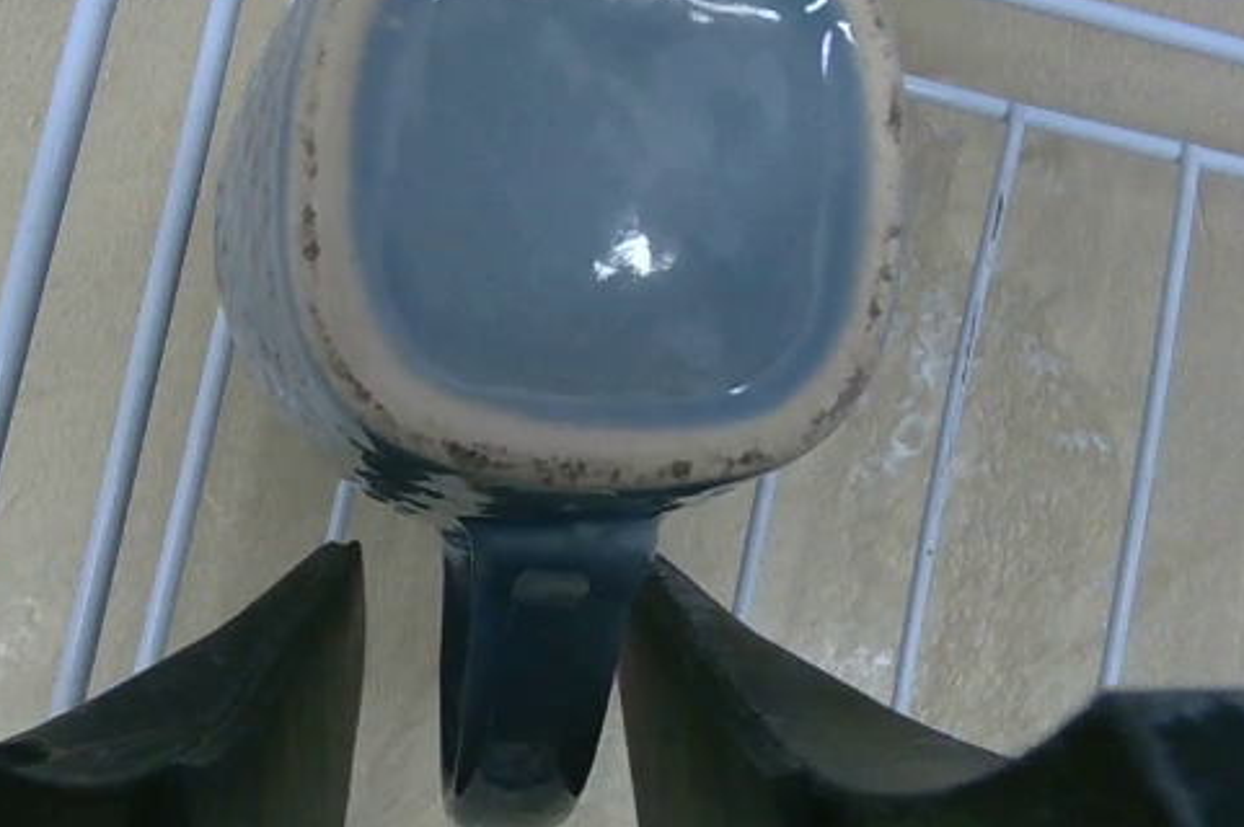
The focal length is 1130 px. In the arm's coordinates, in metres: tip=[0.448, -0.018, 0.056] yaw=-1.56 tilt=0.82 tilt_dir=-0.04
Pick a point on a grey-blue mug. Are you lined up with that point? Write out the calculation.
Grey-blue mug: at (593, 169)
Going straight down, the gripper lands at: (488, 562)
Offset right in the picture ≈ 0.002 m
Offset up in the picture ≈ 0.038 m
Picture right, in the arm's axes = (cos(yaw), sin(yaw)) = (cos(-1.56), sin(-1.56)) = (0.011, -1.000)
Picture up, in the arm's axes = (-sin(yaw), cos(yaw)) = (1.000, 0.011)
Move = offset right × picture right + offset up × picture up = 0.002 × (0.011, -1.000) + 0.038 × (1.000, 0.011) = (0.038, -0.002) m
New position = tip + move = (0.448, -0.018) + (0.038, -0.002) = (0.486, -0.020) m
Length of the move = √(0.038² + (-0.002)²) = 0.038 m
Lined up (within 0.02 m)? 0.038 ≥ 0.02, so no
